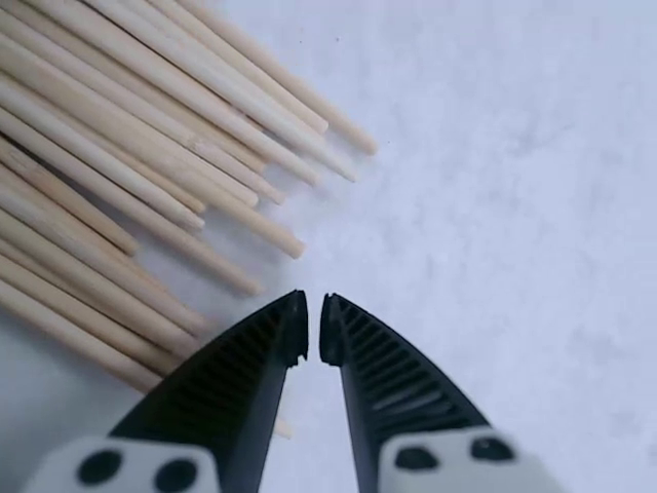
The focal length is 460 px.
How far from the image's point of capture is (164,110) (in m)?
0.135

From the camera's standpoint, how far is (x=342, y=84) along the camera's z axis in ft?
0.519

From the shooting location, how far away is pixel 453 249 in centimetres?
16.5

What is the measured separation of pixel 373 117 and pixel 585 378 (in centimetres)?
12.6

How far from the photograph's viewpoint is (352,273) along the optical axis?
0.153 m

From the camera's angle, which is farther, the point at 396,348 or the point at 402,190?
the point at 402,190

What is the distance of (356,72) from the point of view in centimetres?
16.0

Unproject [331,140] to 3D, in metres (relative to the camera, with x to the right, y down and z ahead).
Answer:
(-0.003, -0.036, 0.155)

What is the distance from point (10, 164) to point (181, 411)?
0.088 m

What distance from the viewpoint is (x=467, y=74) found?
17.4 centimetres

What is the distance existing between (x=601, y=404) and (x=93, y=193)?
0.624 ft

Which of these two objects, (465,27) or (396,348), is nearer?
(396,348)

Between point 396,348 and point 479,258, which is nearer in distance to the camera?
point 396,348

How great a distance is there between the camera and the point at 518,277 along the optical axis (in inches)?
6.76

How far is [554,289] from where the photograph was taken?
6.92 inches

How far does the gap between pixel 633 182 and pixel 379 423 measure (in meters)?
0.169

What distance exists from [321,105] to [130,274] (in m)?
0.077

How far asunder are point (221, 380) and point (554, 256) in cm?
13.6

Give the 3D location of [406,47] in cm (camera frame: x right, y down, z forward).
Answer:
(2.4, -7.2, 16.7)

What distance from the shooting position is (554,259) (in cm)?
17.7

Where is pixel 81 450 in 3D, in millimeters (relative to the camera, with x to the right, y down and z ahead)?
(-40, 32, 72)
